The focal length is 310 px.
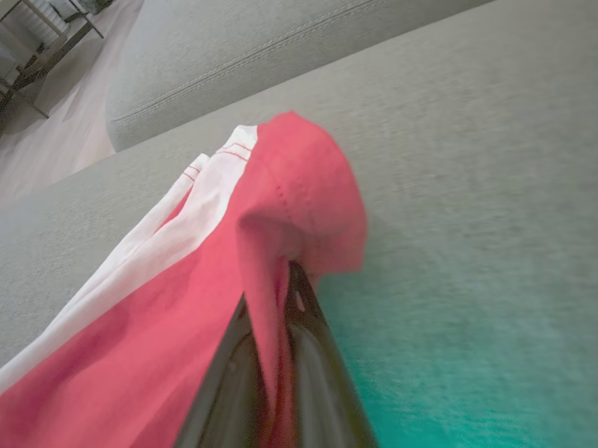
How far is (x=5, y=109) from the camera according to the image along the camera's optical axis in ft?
6.959

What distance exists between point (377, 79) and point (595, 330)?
0.152 m

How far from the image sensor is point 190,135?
0.234 m

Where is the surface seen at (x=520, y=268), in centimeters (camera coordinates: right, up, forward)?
(6.9, -1.4, 10.0)

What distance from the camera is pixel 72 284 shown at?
18.2cm

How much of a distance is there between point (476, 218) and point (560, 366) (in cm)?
5.1

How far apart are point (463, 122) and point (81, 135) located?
154.7cm

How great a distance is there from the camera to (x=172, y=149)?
0.758ft

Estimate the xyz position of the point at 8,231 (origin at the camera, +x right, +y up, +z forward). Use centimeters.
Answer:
(-29.2, -0.6, 28.1)

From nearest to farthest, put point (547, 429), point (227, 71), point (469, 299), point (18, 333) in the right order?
point (547, 429) < point (469, 299) < point (18, 333) < point (227, 71)

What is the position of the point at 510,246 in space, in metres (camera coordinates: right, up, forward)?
(0.069, -0.008, 0.104)

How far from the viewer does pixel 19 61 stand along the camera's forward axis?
6.947ft

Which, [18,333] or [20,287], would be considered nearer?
[18,333]

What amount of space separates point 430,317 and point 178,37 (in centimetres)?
44.3

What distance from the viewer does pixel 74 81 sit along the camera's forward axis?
1.707m

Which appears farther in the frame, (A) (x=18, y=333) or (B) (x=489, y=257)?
(A) (x=18, y=333)

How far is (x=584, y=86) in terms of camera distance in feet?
0.424

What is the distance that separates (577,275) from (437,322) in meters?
0.041

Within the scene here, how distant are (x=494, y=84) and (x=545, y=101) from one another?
0.076 ft

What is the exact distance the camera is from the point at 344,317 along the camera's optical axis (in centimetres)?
11.1

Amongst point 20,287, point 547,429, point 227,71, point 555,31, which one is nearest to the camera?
point 547,429

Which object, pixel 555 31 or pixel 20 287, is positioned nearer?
pixel 555 31

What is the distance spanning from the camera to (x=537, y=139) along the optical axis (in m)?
0.122
